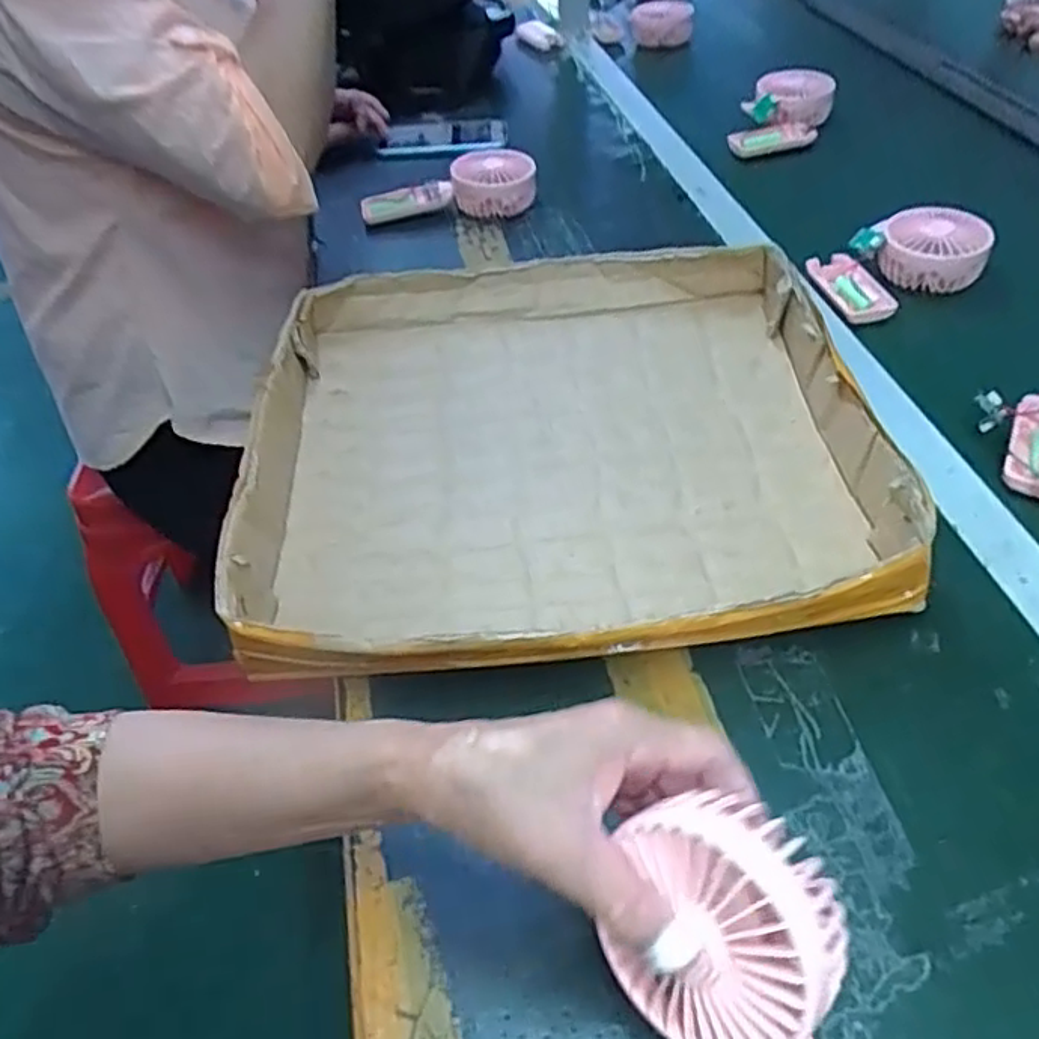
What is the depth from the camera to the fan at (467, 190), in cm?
88.0
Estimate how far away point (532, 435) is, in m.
0.55
